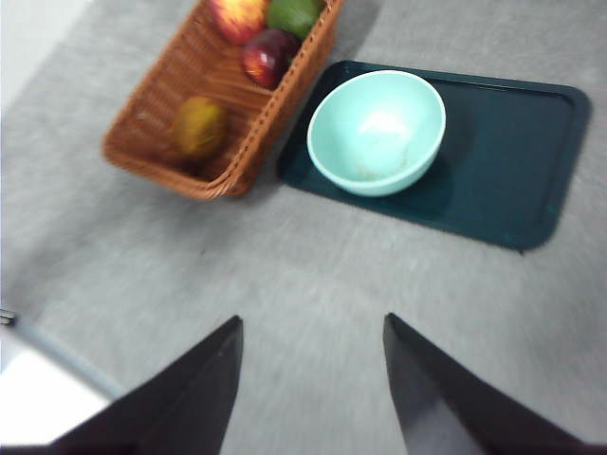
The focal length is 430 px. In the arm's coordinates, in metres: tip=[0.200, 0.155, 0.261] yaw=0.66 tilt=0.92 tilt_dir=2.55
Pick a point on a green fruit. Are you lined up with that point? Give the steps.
Green fruit: at (296, 14)
Where the gripper would land if lowered straight down: (430, 407)
Gap right in the picture ~ -0.084 m
Gap up in the picture ~ 0.387 m
Picture right, in the arm's axes = (cos(yaw), sin(yaw)) = (cos(0.66), sin(0.66)) = (0.790, 0.613)
Picture up, in the arm's axes = (-sin(yaw), cos(yaw)) = (-0.613, 0.790)
Move = gap right * picture right + gap up * picture up = -0.084 * (0.790, 0.613) + 0.387 * (-0.613, 0.790) = (-0.304, 0.254) m
Goal = tip + move = (0.200, 0.155) + (-0.304, 0.254) = (-0.104, 0.409) m
Distance to move = sqrt((-0.304)**2 + 0.254**2) = 0.396 m
Lined up (within 0.02 m)? 0.396 >= 0.02, so no
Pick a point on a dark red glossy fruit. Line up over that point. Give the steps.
Dark red glossy fruit: at (267, 56)
Where the gripper would land if lowered straight down: (430, 407)
Gap right in the picture ~ -0.115 m
Gap up in the picture ~ 0.335 m
Picture right, in the arm's axes = (cos(yaw), sin(yaw)) = (cos(0.66), sin(0.66)) = (0.790, 0.613)
Picture up, in the arm's axes = (-sin(yaw), cos(yaw)) = (-0.613, 0.790)
Move = gap right * picture right + gap up * picture up = -0.115 * (0.790, 0.613) + 0.335 * (-0.613, 0.790) = (-0.296, 0.194) m
Goal = tip + move = (0.200, 0.155) + (-0.296, 0.194) = (-0.096, 0.349) m
Distance to move = sqrt((-0.296)**2 + 0.194**2) = 0.354 m
Already lined up (within 0.02 m)? 0.354 >= 0.02, so no
